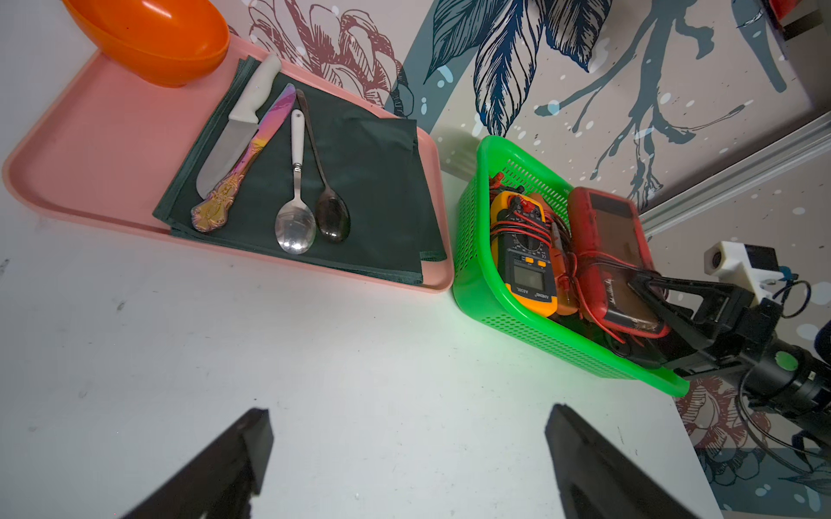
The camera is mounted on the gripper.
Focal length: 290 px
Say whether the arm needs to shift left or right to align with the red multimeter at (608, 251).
Right.
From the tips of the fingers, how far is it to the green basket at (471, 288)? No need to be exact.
That's about 0.24 m.
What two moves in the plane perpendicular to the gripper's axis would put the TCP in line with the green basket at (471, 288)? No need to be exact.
The gripper should go 0.07 m right and 0.09 m down.
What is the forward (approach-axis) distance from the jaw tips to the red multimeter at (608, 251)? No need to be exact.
I'd say 0.25 m.
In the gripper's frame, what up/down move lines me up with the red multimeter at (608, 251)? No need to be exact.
It's 0.07 m down.
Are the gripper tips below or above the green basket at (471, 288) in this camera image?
The gripper tips appear below the green basket at (471, 288) in the camera image.
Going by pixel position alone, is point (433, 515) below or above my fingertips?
In the 2D image, point (433, 515) is below the fingertips.
